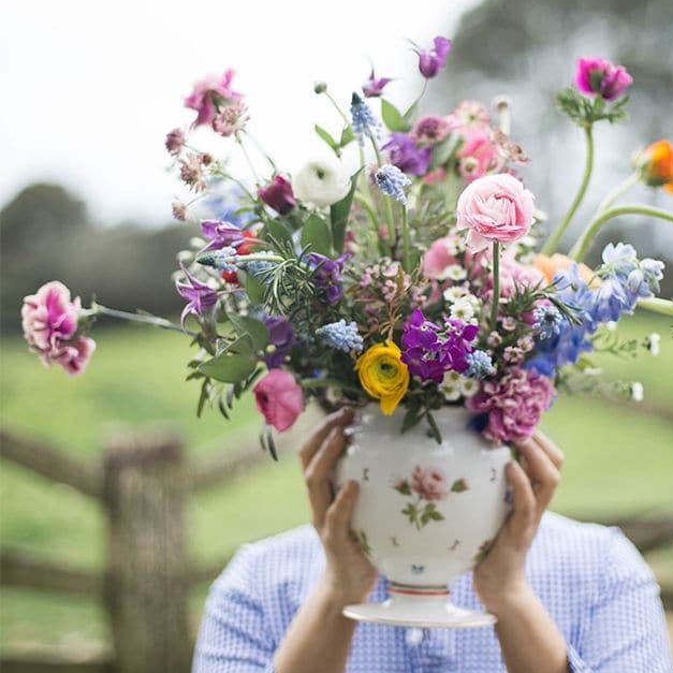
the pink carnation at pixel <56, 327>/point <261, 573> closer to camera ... The pink carnation at pixel <56, 327>
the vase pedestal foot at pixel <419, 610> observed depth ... 1.37 meters
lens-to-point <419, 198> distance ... 1.36 meters
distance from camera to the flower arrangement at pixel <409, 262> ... 1.27 meters
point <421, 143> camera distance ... 1.34 meters
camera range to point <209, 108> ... 1.32 meters
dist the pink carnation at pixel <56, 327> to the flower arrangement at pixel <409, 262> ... 0.27 meters
